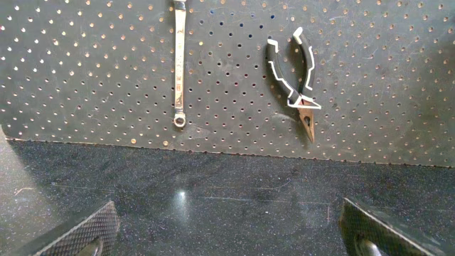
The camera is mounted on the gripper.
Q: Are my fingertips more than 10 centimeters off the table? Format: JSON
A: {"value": true}
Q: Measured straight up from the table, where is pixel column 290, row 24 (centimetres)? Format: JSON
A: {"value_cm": 20.0}
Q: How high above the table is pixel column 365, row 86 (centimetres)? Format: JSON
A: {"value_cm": 12.7}
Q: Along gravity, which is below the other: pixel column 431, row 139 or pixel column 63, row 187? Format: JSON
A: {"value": "pixel column 63, row 187"}
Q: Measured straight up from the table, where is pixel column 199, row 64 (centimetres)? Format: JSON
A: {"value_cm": 14.0}
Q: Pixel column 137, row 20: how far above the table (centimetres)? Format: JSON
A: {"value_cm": 19.1}
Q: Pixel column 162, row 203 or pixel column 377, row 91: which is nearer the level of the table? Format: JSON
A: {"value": "pixel column 162, row 203"}
